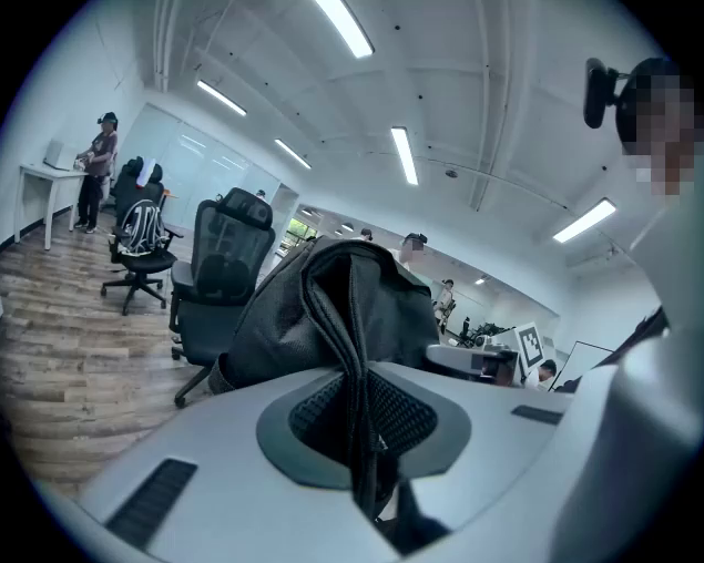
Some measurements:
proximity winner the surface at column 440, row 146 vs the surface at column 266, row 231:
The surface at column 266, row 231
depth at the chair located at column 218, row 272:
0.86 meters
